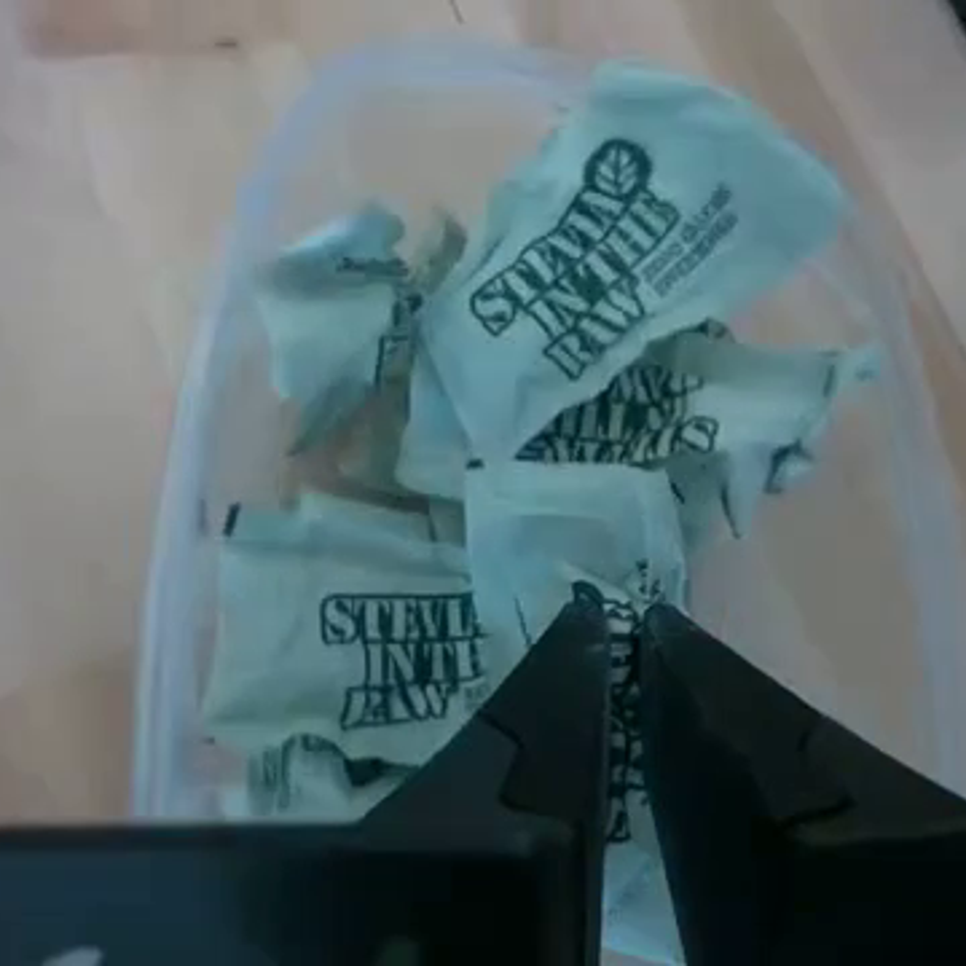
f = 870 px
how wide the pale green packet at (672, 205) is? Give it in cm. roughly 3.0 cm
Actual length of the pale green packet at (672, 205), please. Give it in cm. roughly 5.4 cm
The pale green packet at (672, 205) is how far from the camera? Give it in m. roughly 0.112 m
